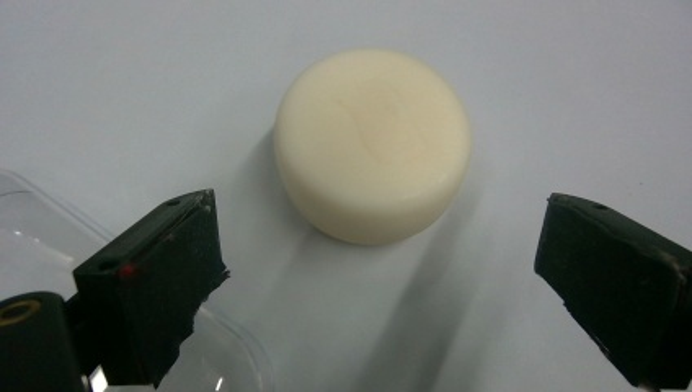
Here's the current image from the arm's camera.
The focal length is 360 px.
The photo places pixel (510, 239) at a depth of 13.7 cm.
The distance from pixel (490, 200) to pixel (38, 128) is 18.8 cm.
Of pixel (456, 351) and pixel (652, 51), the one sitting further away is pixel (652, 51).
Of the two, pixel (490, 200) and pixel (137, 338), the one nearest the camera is pixel (137, 338).
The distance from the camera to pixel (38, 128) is 14.6 cm.
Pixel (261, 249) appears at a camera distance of 13.1 cm.
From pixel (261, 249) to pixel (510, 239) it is 9.5 cm.
